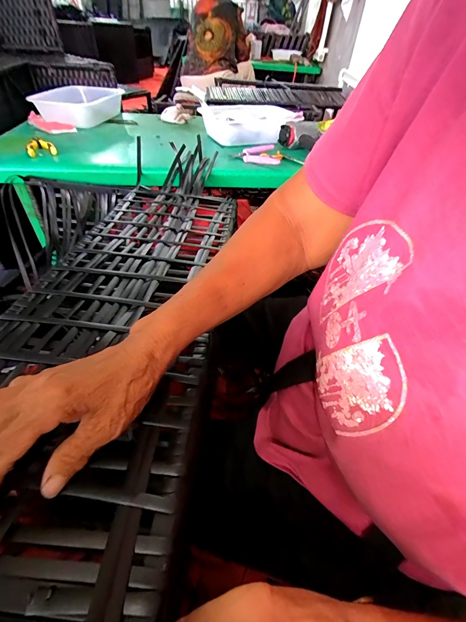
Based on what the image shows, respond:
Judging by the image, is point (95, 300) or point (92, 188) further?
point (92, 188)

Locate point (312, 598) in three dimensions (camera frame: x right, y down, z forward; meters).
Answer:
(0.044, 0.160, 0.162)

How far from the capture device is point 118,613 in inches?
6.30

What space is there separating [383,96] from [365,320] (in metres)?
0.15

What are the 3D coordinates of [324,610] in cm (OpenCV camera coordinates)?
(4.9, 16.0, 15.6)

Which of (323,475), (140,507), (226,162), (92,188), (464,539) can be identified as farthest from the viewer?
(226,162)

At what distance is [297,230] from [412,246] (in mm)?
151

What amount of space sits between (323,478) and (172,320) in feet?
0.68

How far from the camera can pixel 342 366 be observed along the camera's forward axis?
0.683 feet

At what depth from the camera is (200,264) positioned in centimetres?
44.7

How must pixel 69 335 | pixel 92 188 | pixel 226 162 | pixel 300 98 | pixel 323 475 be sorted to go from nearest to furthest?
pixel 323 475
pixel 69 335
pixel 92 188
pixel 226 162
pixel 300 98

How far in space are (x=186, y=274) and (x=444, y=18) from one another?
342 mm

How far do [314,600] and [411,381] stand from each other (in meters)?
0.13

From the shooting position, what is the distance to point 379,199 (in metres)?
0.20

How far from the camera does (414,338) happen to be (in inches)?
6.14

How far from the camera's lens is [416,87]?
0.17 metres

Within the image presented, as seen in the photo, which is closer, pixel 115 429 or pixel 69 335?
pixel 115 429

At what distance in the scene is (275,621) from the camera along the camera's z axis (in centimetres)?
14.4

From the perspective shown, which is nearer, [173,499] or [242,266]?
[173,499]

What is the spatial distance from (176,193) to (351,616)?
2.265ft

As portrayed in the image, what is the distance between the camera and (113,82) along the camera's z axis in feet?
3.44

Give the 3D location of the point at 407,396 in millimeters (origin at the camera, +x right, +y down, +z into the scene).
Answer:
(102, 50, 172)

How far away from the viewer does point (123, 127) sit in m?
0.90
